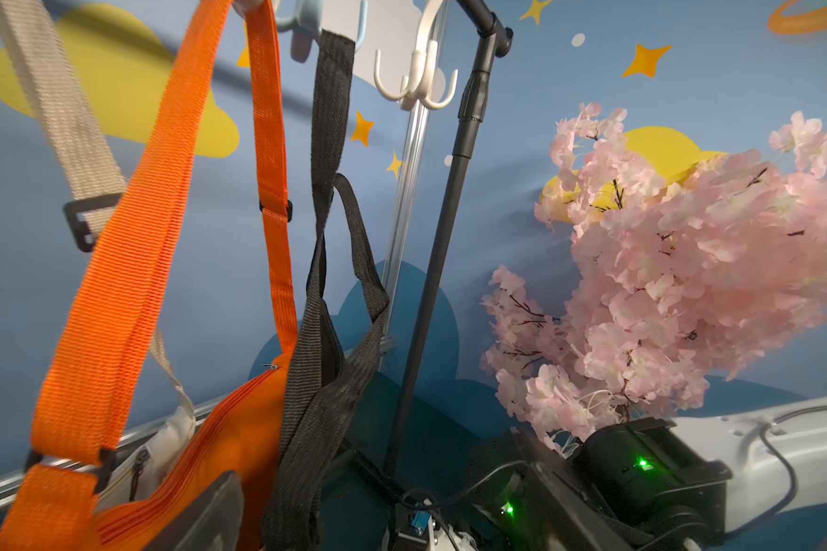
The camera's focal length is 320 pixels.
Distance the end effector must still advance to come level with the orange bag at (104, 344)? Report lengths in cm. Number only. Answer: 3.6
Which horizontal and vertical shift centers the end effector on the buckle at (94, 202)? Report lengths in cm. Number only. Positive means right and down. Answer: [-16.2, -5.0]
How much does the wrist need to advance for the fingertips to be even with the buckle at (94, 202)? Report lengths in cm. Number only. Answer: 11.8
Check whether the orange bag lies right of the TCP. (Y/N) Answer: N
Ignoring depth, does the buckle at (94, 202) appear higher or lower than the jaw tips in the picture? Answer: higher
